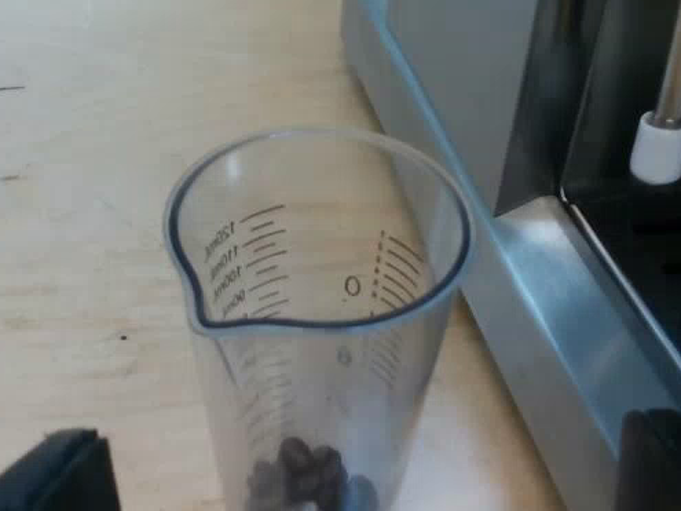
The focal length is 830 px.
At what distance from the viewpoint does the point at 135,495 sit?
225 millimetres

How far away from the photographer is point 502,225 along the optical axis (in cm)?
23.8

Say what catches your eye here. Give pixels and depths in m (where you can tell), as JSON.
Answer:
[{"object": "glass", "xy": [315, 343]}, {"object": "table", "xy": [32, 219], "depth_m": 0.303}]

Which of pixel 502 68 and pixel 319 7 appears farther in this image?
pixel 319 7

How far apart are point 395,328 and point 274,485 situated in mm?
54

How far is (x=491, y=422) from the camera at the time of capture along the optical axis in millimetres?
249

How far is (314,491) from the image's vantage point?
164 millimetres

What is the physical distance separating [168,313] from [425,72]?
11.8cm

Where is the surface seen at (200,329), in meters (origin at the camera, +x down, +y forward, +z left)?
(0.011, 0.128, 0.022)

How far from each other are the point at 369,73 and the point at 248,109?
2.26 inches

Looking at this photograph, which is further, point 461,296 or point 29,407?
point 461,296

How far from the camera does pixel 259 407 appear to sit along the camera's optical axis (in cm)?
14.1

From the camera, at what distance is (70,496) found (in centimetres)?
10.0

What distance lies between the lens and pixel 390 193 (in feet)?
0.529

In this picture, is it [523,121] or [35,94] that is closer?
[523,121]

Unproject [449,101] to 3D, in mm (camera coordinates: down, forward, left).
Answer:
(-48, 266, -34)

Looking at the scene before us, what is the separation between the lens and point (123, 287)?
28.2cm

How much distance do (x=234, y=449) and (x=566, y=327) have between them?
3.69 inches
